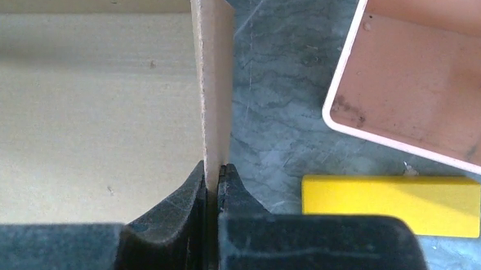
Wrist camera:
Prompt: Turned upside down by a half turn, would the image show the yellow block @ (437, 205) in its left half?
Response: yes

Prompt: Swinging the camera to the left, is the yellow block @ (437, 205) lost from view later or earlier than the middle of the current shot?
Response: earlier

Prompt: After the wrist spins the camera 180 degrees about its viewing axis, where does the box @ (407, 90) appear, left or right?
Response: left

